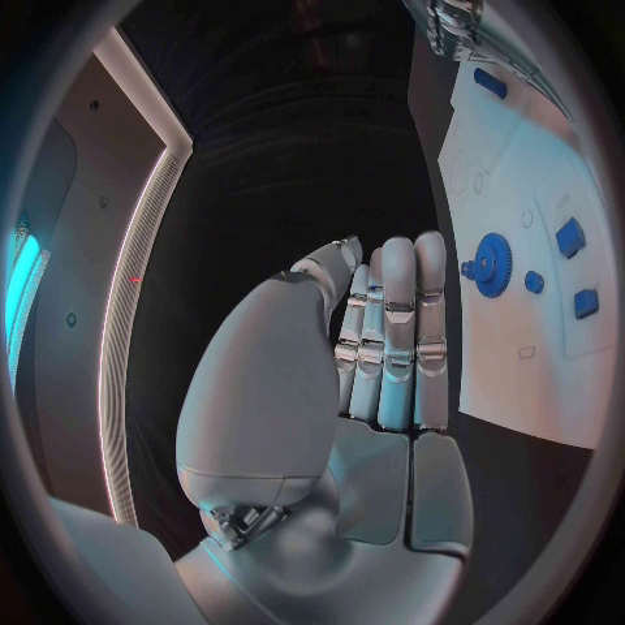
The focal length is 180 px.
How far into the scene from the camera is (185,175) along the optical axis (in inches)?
45.19

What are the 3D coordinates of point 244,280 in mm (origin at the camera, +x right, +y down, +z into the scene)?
(-337, -123, 792)

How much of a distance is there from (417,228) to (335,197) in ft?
1.284

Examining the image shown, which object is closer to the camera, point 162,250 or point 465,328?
point 465,328

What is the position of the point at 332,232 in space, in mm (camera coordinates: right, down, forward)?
(75, -279, 732)

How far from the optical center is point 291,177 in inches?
33.33

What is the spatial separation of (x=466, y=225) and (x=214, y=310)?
0.965 m

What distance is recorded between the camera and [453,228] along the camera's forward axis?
0.764 feet

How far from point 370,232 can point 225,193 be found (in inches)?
35.81

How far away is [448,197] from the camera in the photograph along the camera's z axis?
0.795 feet

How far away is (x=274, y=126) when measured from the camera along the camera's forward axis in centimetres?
97.5

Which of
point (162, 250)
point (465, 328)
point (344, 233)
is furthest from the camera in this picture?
point (162, 250)

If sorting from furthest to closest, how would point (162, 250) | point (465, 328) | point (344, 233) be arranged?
point (162, 250)
point (344, 233)
point (465, 328)

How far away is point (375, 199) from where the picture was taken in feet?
2.367

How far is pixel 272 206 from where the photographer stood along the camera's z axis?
83.4 cm

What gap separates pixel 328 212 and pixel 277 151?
0.552m

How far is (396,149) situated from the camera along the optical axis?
0.756m

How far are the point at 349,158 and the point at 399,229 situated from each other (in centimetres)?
43.3

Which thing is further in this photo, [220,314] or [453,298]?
[220,314]

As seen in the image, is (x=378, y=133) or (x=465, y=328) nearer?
(x=465, y=328)

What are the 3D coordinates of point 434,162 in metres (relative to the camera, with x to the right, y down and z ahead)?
(0.267, -0.271, 0.286)

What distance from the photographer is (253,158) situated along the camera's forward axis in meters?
0.954

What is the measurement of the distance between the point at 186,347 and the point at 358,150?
1.283 m
